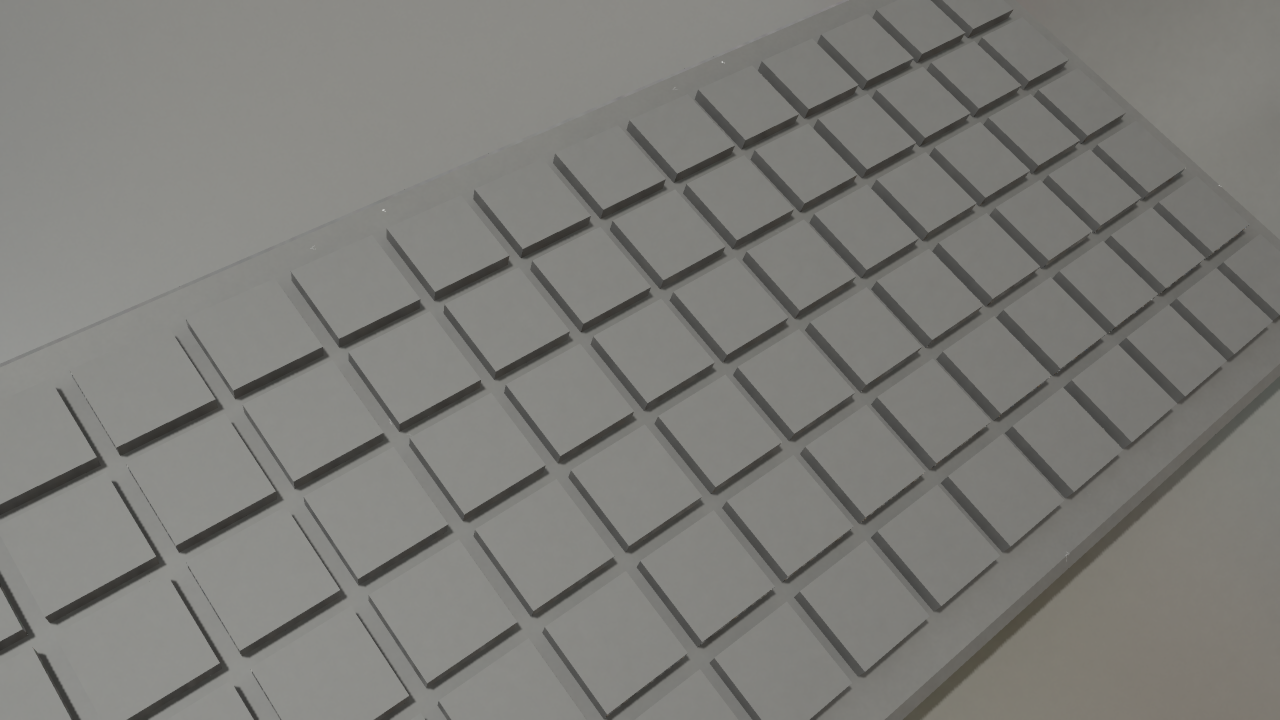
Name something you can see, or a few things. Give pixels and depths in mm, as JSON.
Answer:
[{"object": "keyboard", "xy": [646, 404], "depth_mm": 190}]

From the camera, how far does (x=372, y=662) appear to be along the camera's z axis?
0.157m

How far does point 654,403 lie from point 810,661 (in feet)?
0.168

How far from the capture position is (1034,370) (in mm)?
211

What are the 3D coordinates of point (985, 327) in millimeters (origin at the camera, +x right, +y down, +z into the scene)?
(68, -6, 214)

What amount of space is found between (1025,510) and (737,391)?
0.183 ft

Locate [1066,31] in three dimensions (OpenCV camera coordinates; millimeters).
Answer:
(117, -90, 297)

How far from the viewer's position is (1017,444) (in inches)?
8.05

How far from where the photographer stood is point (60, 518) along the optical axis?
0.159 m

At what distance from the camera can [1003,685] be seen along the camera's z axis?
19.5cm

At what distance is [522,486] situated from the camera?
18.0 cm

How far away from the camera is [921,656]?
0.179 m

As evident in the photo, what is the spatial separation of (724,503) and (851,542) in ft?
0.076

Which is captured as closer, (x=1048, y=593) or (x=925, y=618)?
(x=925, y=618)

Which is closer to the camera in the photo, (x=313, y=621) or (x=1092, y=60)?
(x=313, y=621)

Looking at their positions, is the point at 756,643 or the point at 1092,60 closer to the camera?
the point at 756,643

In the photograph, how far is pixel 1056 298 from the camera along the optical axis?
222 millimetres

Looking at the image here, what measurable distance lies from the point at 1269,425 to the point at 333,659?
204 mm
